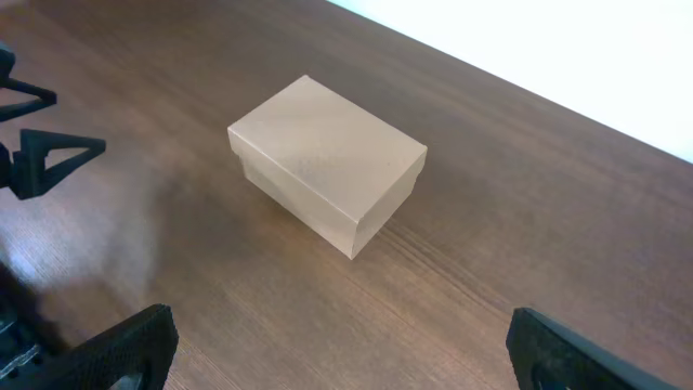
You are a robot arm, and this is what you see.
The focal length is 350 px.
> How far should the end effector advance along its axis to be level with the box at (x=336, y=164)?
The box at (x=336, y=164): 0.298 m.
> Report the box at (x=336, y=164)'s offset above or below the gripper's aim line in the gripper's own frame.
Shift 0.061 m down.
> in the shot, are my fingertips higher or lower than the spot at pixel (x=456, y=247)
In the shot, the fingertips appear lower than the spot at pixel (x=456, y=247).
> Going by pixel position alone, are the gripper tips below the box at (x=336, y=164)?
Yes.
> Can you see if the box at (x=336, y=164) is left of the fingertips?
Yes
